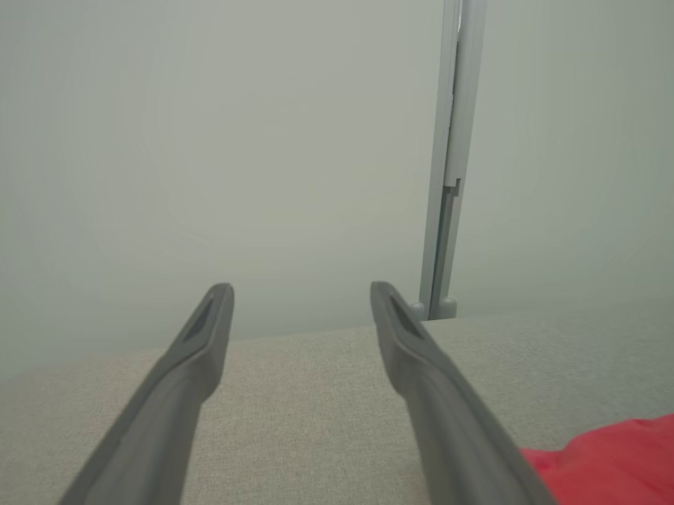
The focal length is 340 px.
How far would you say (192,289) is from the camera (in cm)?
63.8

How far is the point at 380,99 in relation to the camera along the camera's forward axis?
2.058 feet

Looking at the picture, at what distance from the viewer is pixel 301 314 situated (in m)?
0.708

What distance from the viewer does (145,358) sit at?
0.386m

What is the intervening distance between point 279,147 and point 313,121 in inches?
2.95

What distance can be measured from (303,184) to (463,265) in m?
0.391

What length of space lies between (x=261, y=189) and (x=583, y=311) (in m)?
0.536

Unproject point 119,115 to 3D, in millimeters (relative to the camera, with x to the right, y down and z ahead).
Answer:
(-348, -222, 529)

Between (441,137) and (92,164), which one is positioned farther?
(441,137)

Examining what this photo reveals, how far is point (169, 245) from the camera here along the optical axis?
60.6 centimetres

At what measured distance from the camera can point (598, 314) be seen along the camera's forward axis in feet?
1.606

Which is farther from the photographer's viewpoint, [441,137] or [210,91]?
[441,137]

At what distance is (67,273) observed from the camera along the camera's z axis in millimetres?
573

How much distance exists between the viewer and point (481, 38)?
63.9 centimetres

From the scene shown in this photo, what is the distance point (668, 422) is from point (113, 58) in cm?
76.2

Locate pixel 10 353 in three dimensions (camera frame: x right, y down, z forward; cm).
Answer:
(-62.5, 19.4, 58.6)

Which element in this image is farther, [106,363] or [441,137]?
[441,137]
